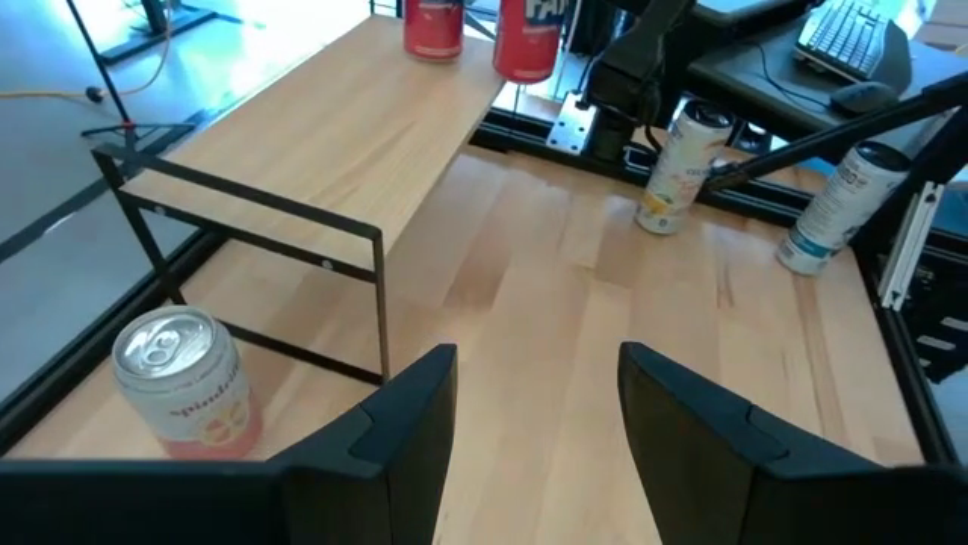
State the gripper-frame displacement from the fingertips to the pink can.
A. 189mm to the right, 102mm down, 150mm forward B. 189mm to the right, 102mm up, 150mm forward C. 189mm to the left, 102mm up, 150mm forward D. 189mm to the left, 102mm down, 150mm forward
D
